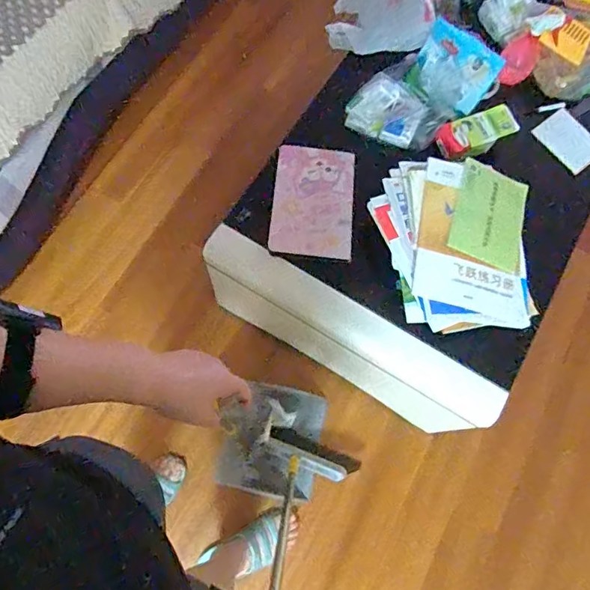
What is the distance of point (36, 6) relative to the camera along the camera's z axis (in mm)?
1184

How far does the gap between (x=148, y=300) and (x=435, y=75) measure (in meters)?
1.00

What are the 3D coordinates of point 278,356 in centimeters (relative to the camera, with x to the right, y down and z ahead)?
(-4.7, 17.9, 143.5)

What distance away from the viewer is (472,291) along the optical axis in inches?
35.85

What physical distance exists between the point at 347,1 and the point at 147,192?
80.5 cm

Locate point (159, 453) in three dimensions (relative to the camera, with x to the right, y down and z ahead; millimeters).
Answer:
(-364, 427, 1314)

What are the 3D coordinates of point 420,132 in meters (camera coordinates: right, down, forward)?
(0.297, -0.386, 1.156)

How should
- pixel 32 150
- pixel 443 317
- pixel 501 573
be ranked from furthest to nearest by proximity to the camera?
1. pixel 501 573
2. pixel 32 150
3. pixel 443 317

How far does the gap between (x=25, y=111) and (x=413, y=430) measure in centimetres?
123.7

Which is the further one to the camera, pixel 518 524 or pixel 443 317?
pixel 518 524

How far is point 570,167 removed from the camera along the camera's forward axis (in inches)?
47.72

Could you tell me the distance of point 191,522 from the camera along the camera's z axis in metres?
1.25

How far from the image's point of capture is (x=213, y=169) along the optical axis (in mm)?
1614

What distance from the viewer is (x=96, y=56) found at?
4.150 ft

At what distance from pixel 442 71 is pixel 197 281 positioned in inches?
34.80

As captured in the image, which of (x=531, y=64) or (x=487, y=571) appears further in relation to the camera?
(x=487, y=571)

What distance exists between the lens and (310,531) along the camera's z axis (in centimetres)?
126.9

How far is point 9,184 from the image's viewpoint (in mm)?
1147

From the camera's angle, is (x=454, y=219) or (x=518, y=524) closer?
(x=454, y=219)

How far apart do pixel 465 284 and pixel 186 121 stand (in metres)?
1.16

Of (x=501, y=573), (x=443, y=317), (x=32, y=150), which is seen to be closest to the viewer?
(x=443, y=317)

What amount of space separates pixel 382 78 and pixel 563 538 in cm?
128.5

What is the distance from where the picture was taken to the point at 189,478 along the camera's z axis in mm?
1277
